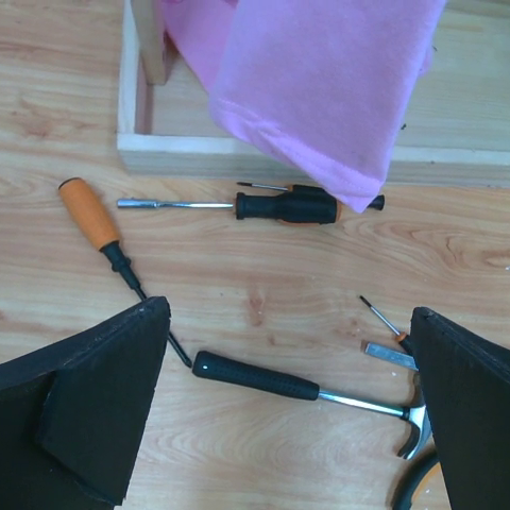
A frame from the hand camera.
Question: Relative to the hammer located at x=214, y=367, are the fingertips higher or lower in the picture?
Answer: Higher

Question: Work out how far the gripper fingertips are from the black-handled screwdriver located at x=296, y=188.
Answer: Approximately 253 mm

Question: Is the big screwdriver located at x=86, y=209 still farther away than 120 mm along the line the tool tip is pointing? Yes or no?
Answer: Yes

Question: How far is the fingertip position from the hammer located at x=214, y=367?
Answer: Approximately 209 mm

